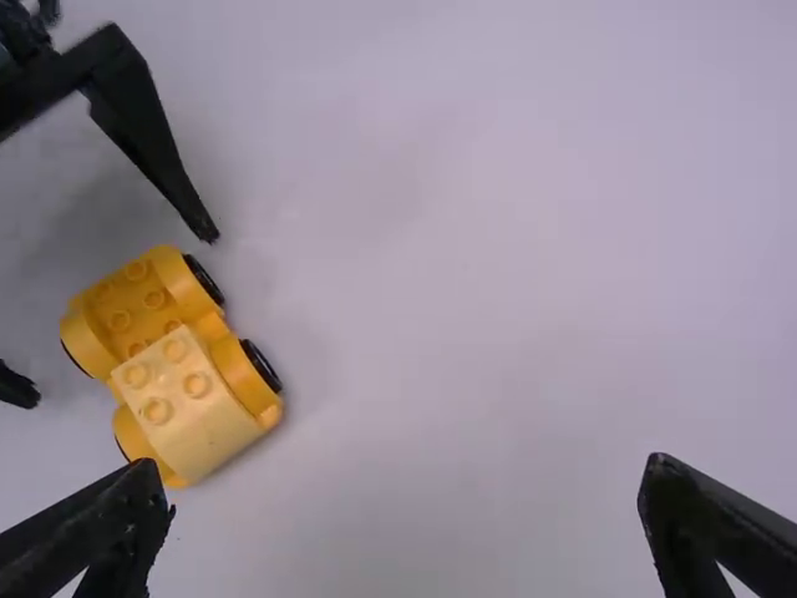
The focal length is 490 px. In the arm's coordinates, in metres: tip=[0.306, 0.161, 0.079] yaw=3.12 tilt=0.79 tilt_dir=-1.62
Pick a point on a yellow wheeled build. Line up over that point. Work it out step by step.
Yellow wheeled build: at (194, 389)
Where the gripper would land: (397, 480)
Error right in the picture ≈ -0.073 m
Error up in the picture ≈ 0.031 m
Picture right, in the arm's axes = (cos(yaw), sin(yaw)) = (cos(3.12), sin(3.12)) = (-1.000, 0.022)
Picture up, in the arm's axes = (-sin(yaw), cos(yaw)) = (-0.022, -1.000)
Move = error right × picture right + error up × picture up = -0.073 × (-1.000, 0.022) + 0.031 × (-0.022, -1.000) = (0.072, -0.033) m
Target = tip + move = (0.306, 0.161) + (0.072, -0.033) = (0.378, 0.128) m
Length of the move = √(0.072² + (-0.033)²) = 0.079 m
Lined up before the move (within 0.02 m)? 0.079 ≥ 0.02, so no
